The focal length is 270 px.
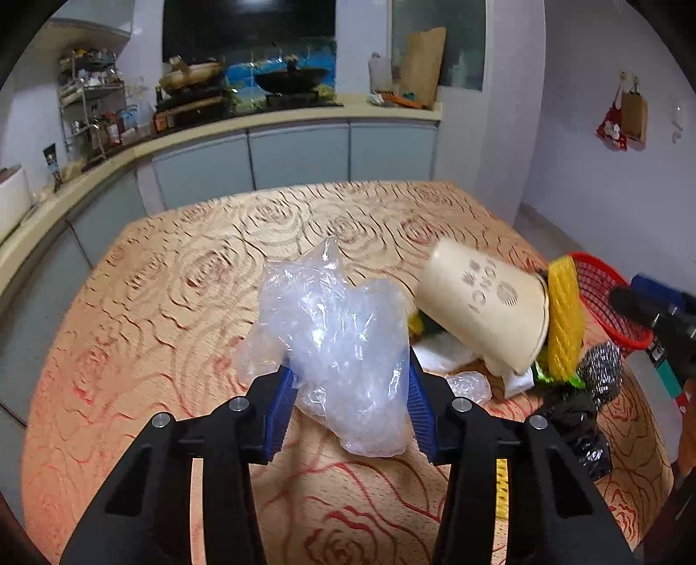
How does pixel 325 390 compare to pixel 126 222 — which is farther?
pixel 126 222

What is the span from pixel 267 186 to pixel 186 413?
90.7 cm

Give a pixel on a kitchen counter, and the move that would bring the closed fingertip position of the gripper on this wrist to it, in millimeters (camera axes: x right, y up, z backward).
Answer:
[260,121], offset (-292, 599, -616)

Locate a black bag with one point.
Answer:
[573, 426]

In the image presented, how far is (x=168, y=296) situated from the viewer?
0.779 ft

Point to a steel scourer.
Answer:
[602,370]

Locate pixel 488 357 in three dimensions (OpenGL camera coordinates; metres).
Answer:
(0.085, -0.041, -0.143)

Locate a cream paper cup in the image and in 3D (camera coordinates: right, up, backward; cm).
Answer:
(483, 304), at (7.8, -0.9, -14.0)

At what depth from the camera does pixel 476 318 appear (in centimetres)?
14.1

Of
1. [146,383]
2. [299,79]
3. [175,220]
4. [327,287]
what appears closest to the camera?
[327,287]

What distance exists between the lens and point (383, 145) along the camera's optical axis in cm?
92.7

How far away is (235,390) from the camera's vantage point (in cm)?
16.9

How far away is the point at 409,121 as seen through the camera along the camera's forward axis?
2.900 feet

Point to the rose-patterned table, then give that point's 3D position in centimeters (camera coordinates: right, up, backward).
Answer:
[173,304], at (-17.4, -1.6, -22.9)

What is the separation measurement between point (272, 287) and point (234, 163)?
88.4cm

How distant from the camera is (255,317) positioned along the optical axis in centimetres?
22.1

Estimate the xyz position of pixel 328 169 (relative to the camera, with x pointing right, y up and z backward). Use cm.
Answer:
(-7.2, 44.8, -93.4)

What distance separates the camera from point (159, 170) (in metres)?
0.712

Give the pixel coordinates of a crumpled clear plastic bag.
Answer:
(339, 339)

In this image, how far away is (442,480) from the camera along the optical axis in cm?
12.3

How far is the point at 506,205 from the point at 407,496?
116.0 centimetres

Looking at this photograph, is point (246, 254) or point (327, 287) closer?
point (327, 287)

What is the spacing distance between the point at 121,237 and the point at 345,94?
1355 millimetres
